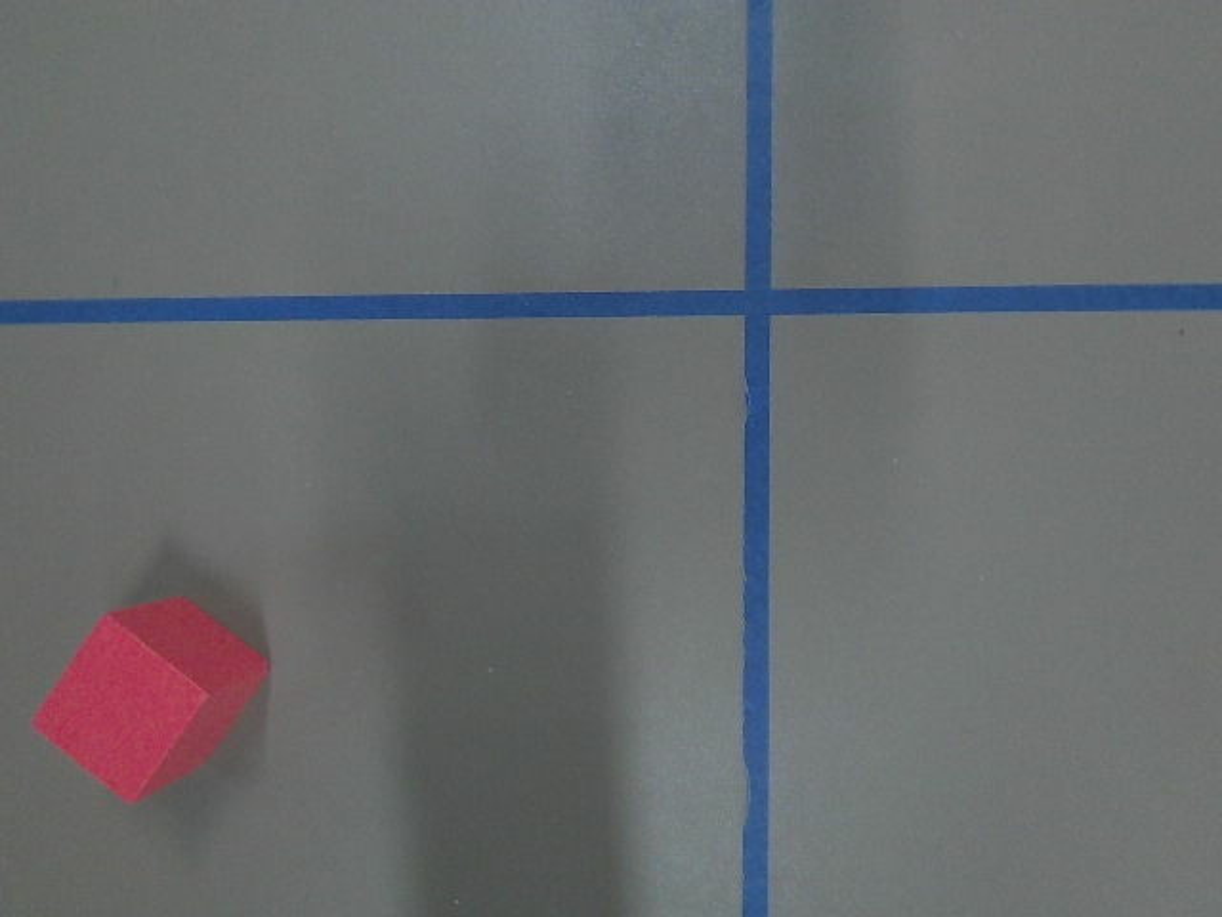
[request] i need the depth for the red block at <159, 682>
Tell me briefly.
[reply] About 31.7 cm.
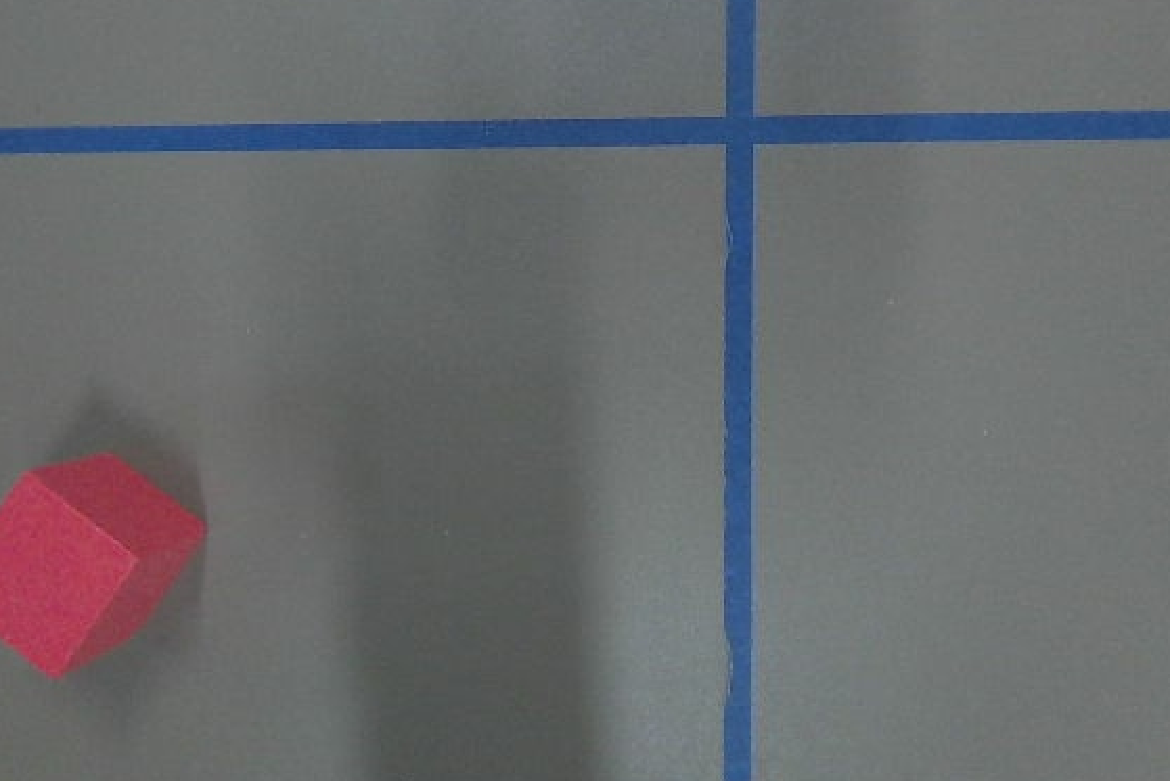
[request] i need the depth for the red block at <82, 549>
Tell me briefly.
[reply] About 31.7 cm.
